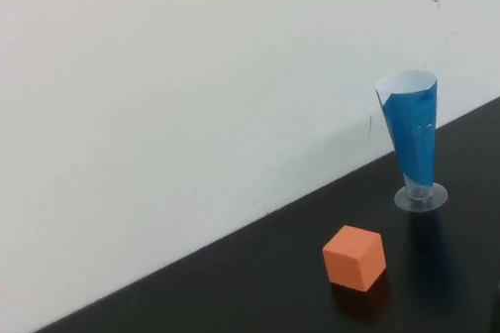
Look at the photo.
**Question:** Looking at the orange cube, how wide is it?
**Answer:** 6.1 centimeters

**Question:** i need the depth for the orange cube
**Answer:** 50.6 centimeters

